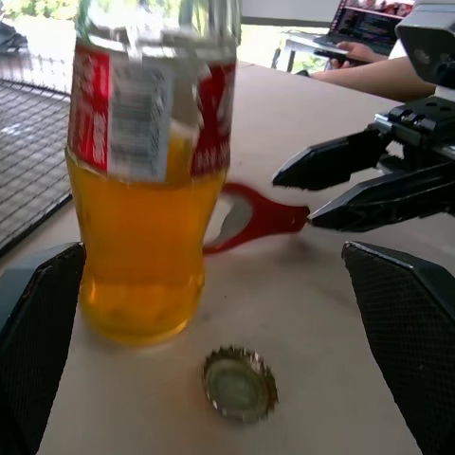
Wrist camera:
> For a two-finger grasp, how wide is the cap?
28 mm
